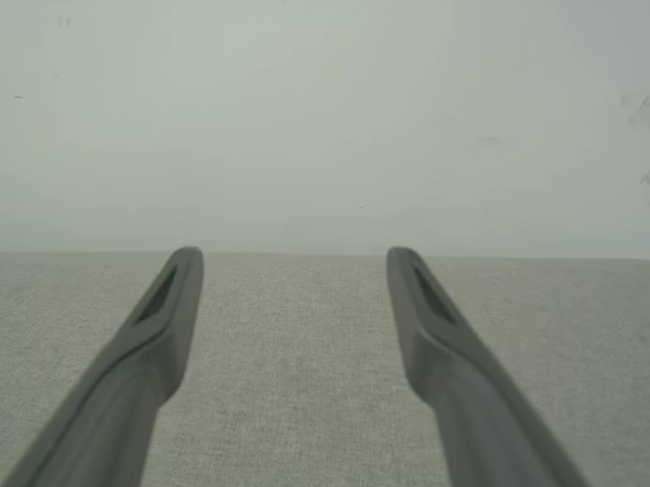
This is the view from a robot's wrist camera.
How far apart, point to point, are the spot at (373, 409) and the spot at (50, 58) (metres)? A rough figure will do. 0.62 metres
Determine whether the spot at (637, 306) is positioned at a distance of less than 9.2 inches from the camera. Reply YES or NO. NO
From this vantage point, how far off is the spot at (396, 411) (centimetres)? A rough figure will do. 28 centimetres
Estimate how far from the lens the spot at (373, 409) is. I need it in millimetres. 282 millimetres
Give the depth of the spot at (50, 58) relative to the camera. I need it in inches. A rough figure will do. 24 inches
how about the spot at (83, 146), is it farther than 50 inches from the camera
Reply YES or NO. NO
